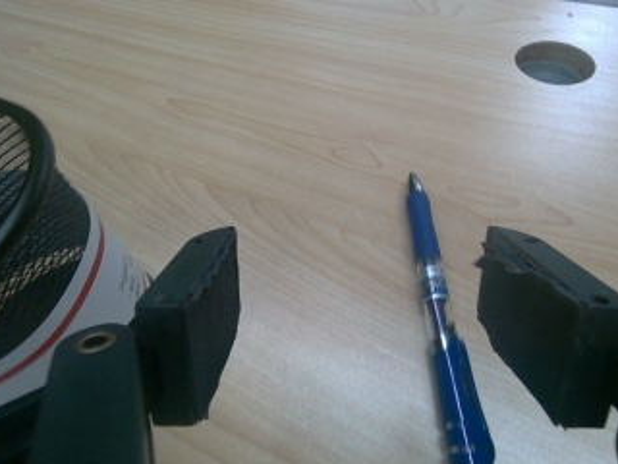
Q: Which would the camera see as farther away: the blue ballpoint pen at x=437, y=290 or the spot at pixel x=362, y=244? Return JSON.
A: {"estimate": "spot at pixel x=362, y=244"}
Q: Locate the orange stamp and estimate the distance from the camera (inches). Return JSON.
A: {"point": null, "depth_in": null}
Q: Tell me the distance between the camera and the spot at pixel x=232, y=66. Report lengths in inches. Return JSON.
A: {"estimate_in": 12.0}
